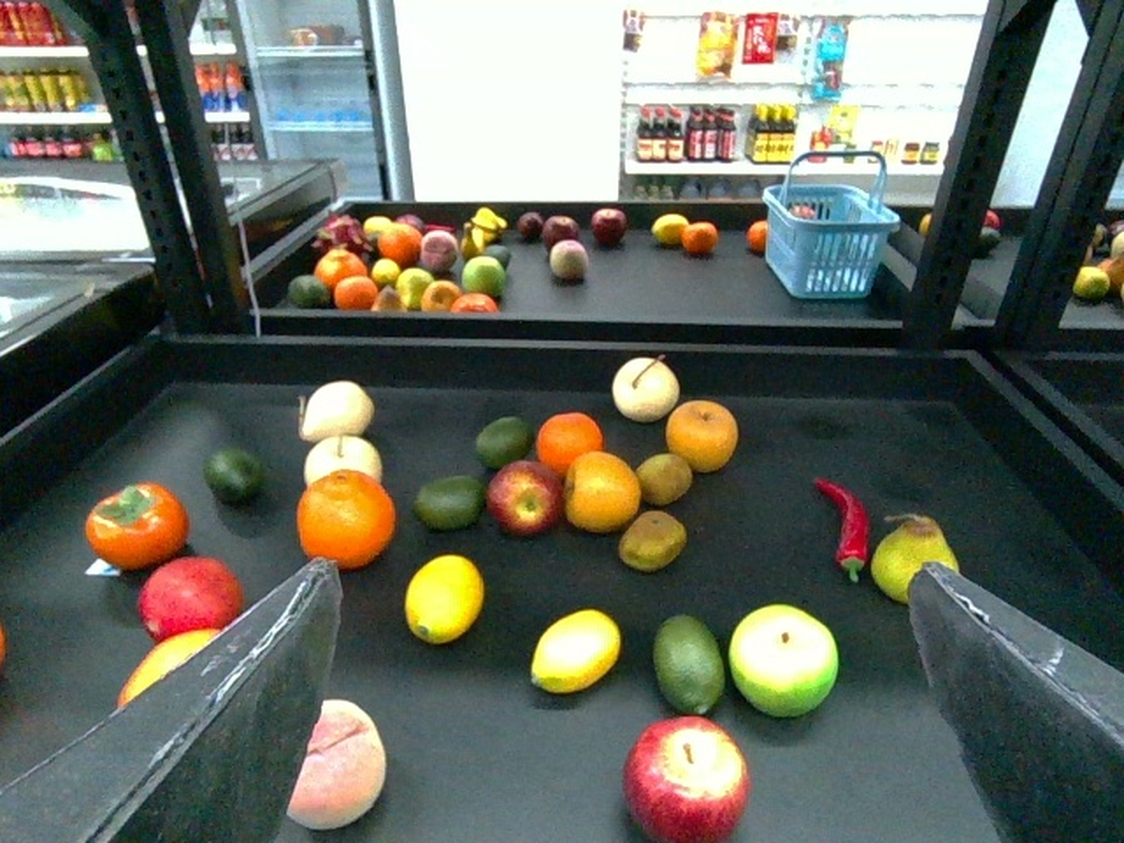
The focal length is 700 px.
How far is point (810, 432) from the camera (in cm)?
92.9
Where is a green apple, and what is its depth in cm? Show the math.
Position in the image: (782, 659)
Edge pixels: (783, 605), (783, 717)
Size in the image = 717 − 605 = 112 px
True size ≈ 8.7 cm
Depth = focal length × true size ÷ size in the image = 700 × 8.7 ÷ 112 = 54.4 cm
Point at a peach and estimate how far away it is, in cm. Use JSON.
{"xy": [334, 764], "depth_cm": 45.6}
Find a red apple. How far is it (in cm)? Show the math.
Position in the image: (684, 778)
Edge pixels: (624, 779), (749, 779)
Size in the image = 749 − 624 = 125 px
True size ≈ 8.3 cm
Depth = focal length × true size ÷ size in the image = 700 × 8.3 ÷ 125 = 46.5 cm
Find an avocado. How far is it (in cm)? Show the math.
Position in the image: (689, 659)
Edge pixels: (656, 671), (722, 658)
Size in the image = √((722 − 656)² + (671 − 658)²) = 67 px
True size ≈ 5.3 cm
Depth = focal length × true size ÷ size in the image = 700 × 5.3 ÷ 67 = 55.4 cm
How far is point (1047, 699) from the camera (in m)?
0.075
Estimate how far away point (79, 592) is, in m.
0.680
